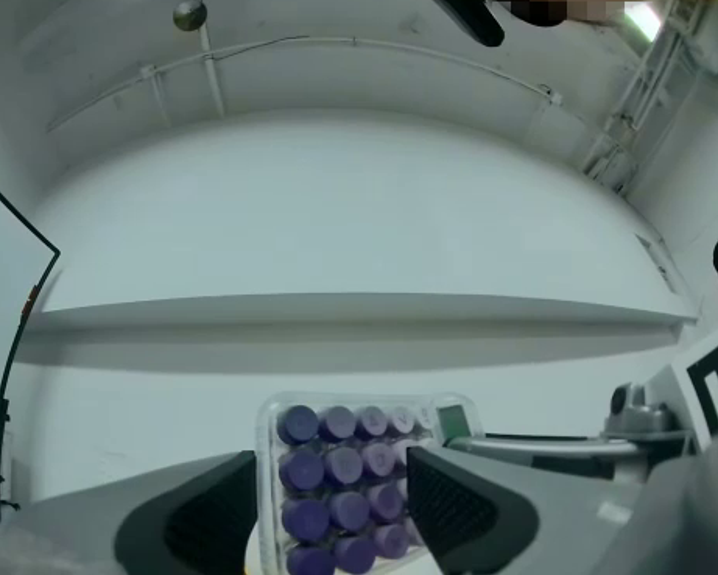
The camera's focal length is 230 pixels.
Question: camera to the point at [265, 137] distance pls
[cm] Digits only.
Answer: 104.4

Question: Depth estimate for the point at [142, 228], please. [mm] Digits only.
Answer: 614

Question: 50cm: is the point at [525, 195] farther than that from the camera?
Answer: Yes.

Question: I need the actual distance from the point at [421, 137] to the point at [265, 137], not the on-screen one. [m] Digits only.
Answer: 0.805

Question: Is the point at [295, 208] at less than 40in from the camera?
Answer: Yes.

